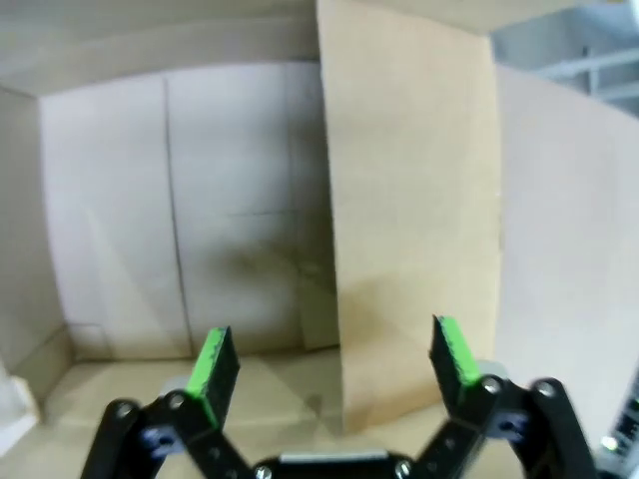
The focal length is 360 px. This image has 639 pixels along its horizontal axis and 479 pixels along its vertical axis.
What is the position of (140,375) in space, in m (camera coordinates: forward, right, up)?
(0.273, -0.155, -0.110)

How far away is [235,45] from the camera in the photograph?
222mm

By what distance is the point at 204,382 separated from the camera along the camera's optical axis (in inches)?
4.20

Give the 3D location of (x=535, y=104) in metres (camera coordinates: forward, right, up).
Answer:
(0.317, 0.226, 0.151)

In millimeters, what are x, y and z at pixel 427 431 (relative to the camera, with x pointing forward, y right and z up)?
(207, 69, -118)

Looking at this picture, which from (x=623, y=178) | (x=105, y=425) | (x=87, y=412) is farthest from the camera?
(x=623, y=178)

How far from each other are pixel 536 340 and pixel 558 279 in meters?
0.077

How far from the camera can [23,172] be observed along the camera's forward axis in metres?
0.223

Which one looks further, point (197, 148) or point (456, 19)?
point (197, 148)

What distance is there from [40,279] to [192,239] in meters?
0.143

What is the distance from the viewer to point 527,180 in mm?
330

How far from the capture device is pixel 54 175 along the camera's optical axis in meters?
0.248

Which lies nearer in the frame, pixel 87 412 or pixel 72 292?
pixel 87 412

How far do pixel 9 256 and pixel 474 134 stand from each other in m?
0.340

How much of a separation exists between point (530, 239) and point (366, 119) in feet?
0.852

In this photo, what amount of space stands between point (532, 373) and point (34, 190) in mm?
566

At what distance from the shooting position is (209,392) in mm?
106

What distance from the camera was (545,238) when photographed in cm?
34.7

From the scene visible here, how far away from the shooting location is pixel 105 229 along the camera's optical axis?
0.873 feet

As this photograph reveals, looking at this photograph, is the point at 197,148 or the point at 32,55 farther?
the point at 197,148

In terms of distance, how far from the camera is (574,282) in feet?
1.211

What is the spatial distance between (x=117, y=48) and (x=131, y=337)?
235 millimetres

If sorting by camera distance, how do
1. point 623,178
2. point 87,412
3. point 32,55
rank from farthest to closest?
point 623,178 → point 87,412 → point 32,55
